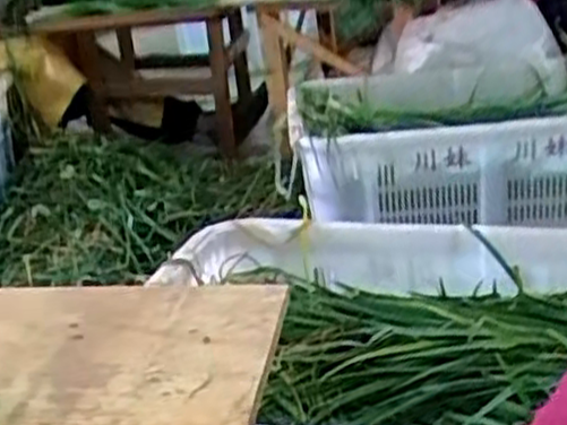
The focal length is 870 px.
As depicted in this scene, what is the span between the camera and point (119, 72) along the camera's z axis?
2014mm

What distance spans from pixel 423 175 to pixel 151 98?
2.415 ft

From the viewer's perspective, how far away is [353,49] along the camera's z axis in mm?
2301

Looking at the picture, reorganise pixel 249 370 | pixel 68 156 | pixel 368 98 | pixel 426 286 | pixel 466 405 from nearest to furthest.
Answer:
pixel 249 370, pixel 466 405, pixel 426 286, pixel 368 98, pixel 68 156

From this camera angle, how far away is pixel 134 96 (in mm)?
1881

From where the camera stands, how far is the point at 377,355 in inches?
35.75

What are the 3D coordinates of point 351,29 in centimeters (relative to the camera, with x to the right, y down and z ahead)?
(18.2, -49.0, 233.4)

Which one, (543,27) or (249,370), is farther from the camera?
(543,27)

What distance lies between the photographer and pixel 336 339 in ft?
3.076

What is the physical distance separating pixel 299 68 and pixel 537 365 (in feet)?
4.922

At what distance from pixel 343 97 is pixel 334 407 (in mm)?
770

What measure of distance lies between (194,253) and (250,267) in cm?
11.1

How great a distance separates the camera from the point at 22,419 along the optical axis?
48.2 centimetres

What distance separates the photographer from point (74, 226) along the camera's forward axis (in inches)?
66.17

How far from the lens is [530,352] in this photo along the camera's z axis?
855mm

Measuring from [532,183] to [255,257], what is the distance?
533 millimetres

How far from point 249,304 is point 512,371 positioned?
37.1 cm

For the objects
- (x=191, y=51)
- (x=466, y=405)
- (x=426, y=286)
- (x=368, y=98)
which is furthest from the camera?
(x=191, y=51)

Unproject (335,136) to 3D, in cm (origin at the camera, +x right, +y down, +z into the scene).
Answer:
(8.0, -11.8, 134.4)

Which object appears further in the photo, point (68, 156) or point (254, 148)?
point (254, 148)

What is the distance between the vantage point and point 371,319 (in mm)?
950

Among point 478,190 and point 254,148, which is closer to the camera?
point 478,190

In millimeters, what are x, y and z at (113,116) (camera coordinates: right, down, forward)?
(-366, -206, 1880)
